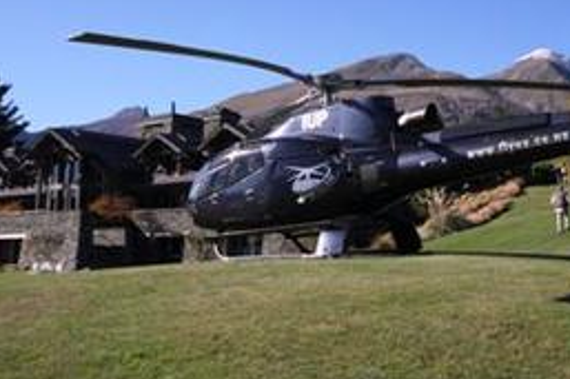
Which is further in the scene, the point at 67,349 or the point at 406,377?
the point at 67,349

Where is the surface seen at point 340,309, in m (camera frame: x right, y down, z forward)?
(0.78, 1.64, 11.16)

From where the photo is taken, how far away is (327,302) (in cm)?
1154

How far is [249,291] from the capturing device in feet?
41.7

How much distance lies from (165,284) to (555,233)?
21.8 m

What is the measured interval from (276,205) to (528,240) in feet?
56.4

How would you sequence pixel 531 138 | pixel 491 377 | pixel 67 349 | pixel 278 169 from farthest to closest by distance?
pixel 278 169, pixel 531 138, pixel 67 349, pixel 491 377

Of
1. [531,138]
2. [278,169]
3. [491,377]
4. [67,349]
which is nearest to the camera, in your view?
[491,377]

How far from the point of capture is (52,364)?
9.93m

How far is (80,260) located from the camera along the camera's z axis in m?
38.4

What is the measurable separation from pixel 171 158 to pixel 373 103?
1357 inches

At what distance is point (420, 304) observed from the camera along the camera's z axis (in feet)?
36.8

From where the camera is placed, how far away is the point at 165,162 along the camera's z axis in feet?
167

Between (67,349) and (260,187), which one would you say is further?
(260,187)

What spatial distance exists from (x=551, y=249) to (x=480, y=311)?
17483 mm

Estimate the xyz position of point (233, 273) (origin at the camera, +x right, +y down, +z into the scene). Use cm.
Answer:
(-89, 149, 1464)

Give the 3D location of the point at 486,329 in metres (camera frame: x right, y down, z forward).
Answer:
(2.55, 1.75, 10.06)

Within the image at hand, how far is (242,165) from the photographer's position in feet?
57.6

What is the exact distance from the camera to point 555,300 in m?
11.4

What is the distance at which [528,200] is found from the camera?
46004 millimetres

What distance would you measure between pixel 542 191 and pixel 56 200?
3103 centimetres

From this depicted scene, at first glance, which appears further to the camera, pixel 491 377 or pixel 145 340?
pixel 145 340

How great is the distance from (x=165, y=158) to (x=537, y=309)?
41.6 meters
